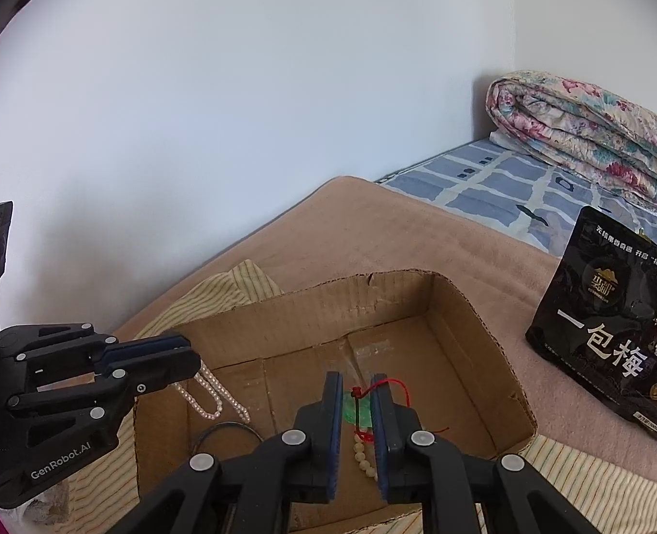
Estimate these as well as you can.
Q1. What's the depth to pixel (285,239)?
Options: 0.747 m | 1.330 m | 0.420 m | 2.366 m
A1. 0.420 m

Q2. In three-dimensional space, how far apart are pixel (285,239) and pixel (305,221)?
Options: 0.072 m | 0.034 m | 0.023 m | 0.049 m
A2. 0.049 m

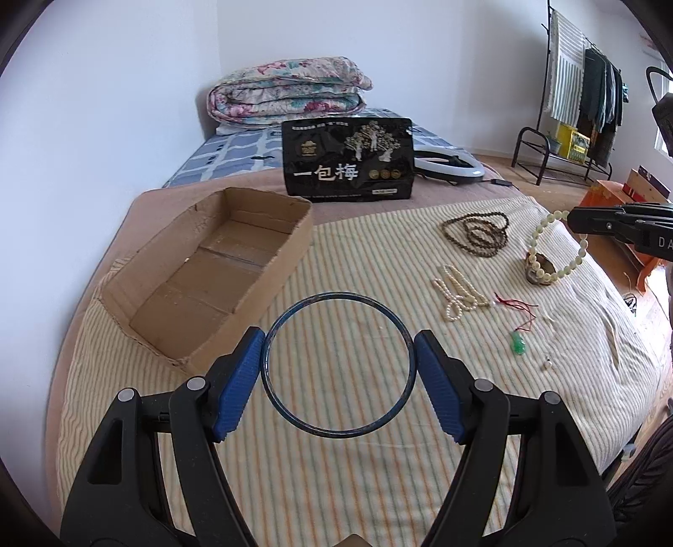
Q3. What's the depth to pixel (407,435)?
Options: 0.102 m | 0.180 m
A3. 0.180 m

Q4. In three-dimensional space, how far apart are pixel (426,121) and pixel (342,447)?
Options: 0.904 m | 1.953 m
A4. 1.953 m

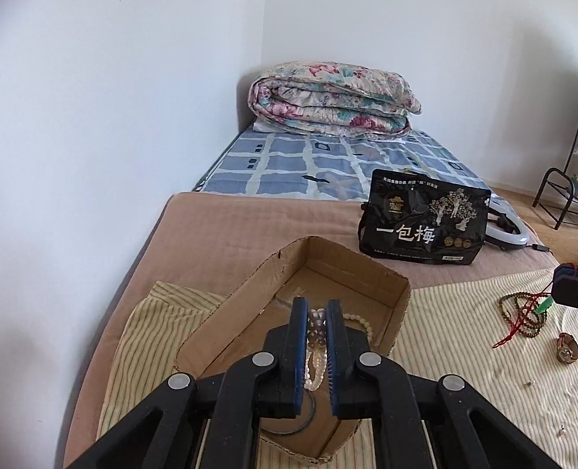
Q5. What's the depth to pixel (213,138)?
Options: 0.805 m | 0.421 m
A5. 0.805 m

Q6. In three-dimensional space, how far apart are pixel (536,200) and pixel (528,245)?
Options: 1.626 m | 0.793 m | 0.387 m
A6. 1.626 m

